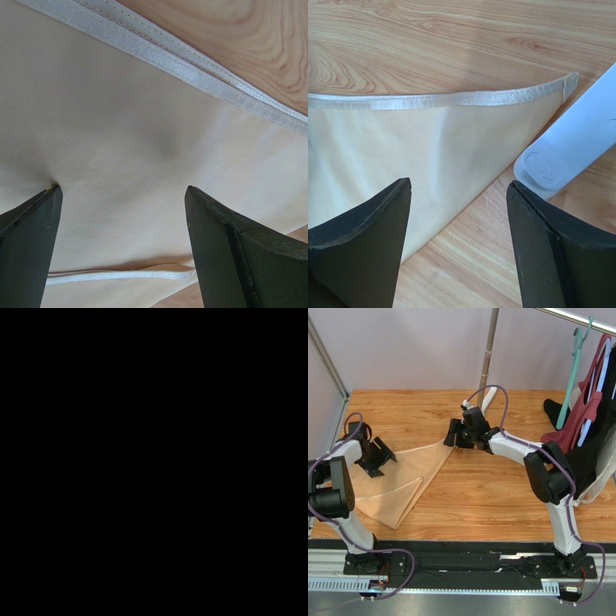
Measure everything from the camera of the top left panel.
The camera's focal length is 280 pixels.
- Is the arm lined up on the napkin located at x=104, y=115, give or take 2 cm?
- No.
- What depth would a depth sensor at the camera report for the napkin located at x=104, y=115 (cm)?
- 13.6 cm.
